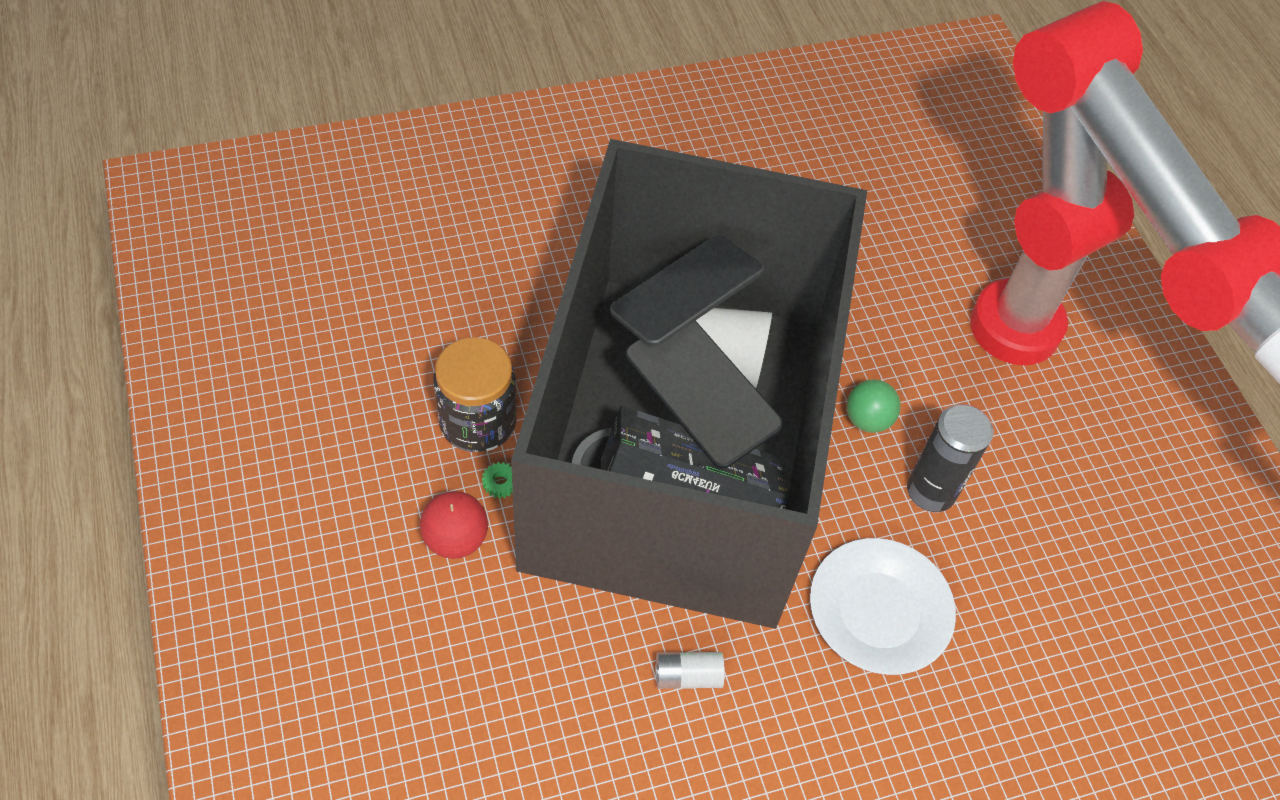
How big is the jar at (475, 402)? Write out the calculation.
Real size ≈ 11.9 cm
Edges: (470, 337), (479, 451)
Size in the image = √((479 − 470)² + (451 − 337)²) = 114 px
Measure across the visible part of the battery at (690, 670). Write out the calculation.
Real size ≈ 6.3 cm
Edges: (655, 670), (723, 670)
Size in the image = 723 − 655 = 68 px
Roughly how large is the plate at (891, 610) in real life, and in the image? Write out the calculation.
Real size ≈ 14.1 cm
Edges: (816, 573), (949, 639)
Size in the image = √((949 − 816)² + (639 − 573)²) = 148 px
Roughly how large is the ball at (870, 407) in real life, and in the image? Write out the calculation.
Real size ≈ 5.5 cm
Edges: (854, 424), (892, 387)
Size in the image = √((892 − 854)² + (424 − 387)²) = 53 px
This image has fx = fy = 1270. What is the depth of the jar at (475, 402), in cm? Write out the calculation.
Distance = focal length × real size / size in the image = 1270 × 11.9 / 114 = 132.6 cm
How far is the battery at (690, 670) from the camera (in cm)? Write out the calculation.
Distance = focal length × real size / size in the image = 1270 × 6.3 / 68 = 117.7 cm
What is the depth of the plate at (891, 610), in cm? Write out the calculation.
Distance = focal length × real size / size in the image = 1270 × 14.1 / 148 = 121.0 cm
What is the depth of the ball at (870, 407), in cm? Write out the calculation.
Distance = focal length × real size / size in the image = 1270 × 5.5 / 53 = 131.8 cm
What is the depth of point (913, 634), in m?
1.235
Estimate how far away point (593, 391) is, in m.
1.363
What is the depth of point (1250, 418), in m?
1.403
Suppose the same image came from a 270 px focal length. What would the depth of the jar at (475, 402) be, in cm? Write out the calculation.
Distance = focal length × real size / size in the image = 270 × 11.9 / 114 = 28.2 cm
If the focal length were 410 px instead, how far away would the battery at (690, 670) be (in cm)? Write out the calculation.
Distance = focal length × real size / size in the image = 410 × 6.3 / 68 = 38.0 cm
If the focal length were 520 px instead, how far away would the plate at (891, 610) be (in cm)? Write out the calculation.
Distance = focal length × real size / size in the image = 520 × 14.1 / 148 = 49.5 cm
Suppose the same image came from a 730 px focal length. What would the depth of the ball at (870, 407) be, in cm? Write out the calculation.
Distance = focal length × real size / size in the image = 730 × 5.5 / 53 = 75.8 cm
